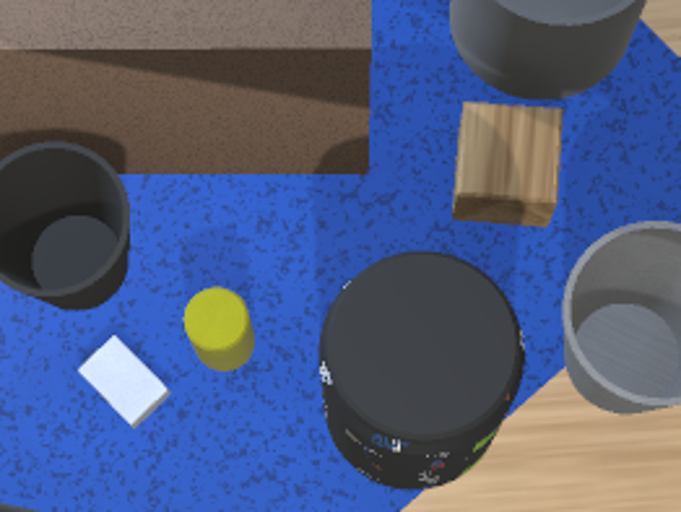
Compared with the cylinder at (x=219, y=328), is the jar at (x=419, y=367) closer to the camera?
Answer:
Yep.
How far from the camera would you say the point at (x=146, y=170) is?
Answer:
Around 838 millimetres.
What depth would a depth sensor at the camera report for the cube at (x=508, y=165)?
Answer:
Around 797 millimetres.
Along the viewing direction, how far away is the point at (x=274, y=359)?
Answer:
Around 822 millimetres.
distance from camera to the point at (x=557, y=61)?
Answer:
Around 799 millimetres.
